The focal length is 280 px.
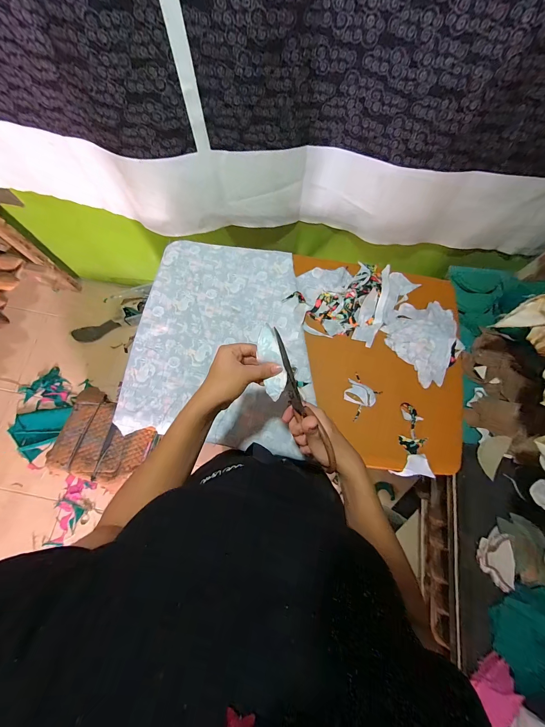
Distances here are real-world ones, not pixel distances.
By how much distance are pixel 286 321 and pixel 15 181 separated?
1004mm

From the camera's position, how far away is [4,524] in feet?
4.138

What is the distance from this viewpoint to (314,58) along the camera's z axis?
19.33 inches

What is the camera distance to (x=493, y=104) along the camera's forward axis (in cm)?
50.3

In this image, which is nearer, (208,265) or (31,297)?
(208,265)

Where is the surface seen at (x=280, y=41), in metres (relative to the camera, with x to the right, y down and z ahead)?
(0.013, -0.527, 0.465)

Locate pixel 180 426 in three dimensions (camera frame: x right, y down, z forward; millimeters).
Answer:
(-115, 79, 355)

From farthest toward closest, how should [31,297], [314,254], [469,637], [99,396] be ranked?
[31,297]
[99,396]
[314,254]
[469,637]

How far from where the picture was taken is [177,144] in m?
0.614

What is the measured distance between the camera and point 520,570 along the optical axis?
0.616 meters

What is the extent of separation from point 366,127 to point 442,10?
0.586 ft

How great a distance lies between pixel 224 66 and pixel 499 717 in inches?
52.03

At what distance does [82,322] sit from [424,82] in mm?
1549

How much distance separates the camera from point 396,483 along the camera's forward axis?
1.239 m

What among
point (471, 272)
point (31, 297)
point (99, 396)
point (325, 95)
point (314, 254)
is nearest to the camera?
point (325, 95)

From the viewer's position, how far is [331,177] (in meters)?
0.722

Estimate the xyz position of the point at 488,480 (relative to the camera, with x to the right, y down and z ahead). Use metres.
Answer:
(0.520, 0.280, 0.682)

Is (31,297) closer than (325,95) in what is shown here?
No

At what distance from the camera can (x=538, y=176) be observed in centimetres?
62.0

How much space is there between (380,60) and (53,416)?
5.384 ft

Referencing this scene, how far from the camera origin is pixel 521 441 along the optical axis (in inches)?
26.60

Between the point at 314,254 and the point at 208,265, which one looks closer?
the point at 208,265

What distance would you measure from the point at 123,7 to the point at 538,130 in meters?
0.742
